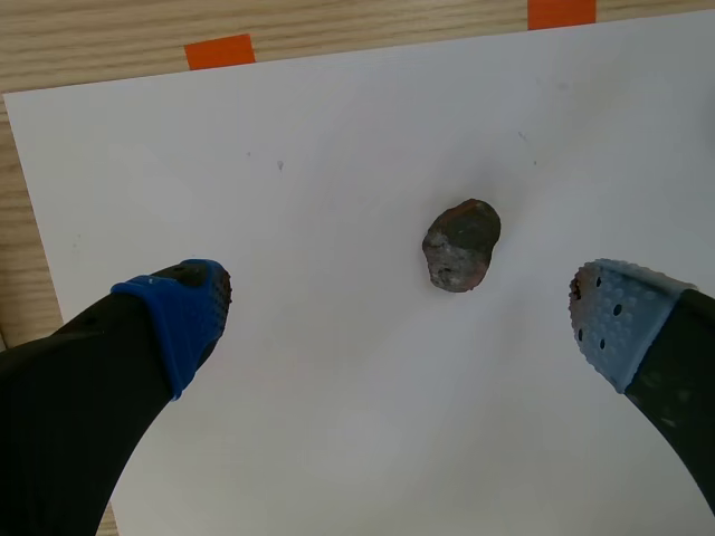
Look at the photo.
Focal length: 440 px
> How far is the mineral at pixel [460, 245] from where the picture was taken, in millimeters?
126 mm
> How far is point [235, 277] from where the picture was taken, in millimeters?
145 mm
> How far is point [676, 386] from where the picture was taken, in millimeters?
80 mm
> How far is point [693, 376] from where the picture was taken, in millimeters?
77 mm
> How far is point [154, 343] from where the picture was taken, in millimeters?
87 mm
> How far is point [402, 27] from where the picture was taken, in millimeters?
128 mm
